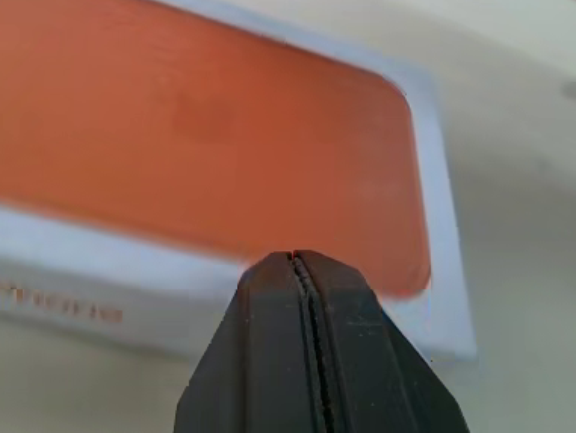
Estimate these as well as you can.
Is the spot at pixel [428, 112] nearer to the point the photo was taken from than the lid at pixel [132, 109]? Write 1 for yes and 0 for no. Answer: 0
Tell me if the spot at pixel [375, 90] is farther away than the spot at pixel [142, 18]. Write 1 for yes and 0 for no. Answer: 1
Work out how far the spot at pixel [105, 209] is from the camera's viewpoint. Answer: 120 mm
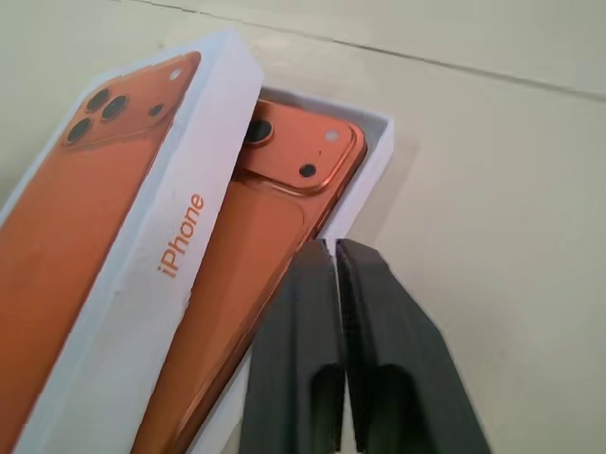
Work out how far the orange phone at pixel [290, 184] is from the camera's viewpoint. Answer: 140 mm
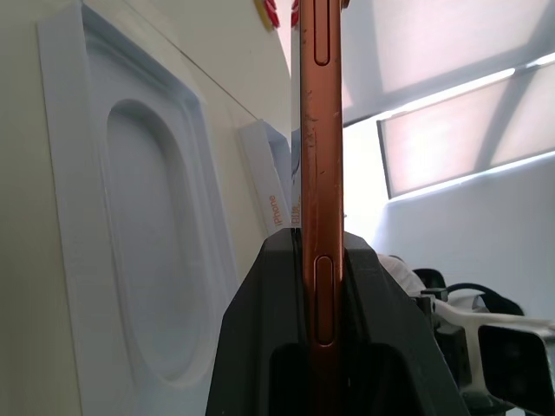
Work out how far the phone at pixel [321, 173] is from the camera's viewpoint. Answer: 74 mm
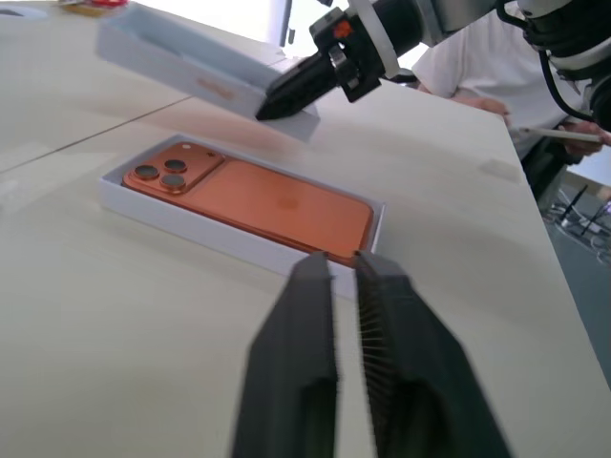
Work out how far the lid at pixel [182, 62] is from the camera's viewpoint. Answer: 292 mm
